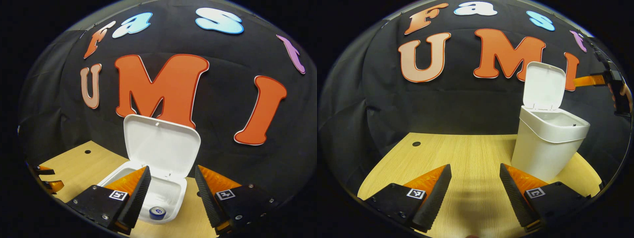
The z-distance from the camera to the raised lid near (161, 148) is 23.3 cm.
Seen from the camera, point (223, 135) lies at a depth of 30.8 cm.
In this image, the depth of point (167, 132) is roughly 21.2 cm.
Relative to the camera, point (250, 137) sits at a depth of 25.8 cm.
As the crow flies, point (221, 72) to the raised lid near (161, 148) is 29.1 cm.
